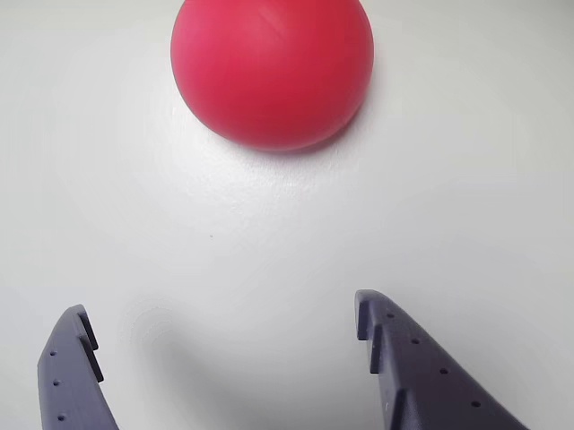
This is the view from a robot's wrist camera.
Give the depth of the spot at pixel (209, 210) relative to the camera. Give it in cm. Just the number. 17.4
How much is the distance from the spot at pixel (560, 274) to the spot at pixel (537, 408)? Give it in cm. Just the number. 5.9
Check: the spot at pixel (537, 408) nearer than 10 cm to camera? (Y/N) N.
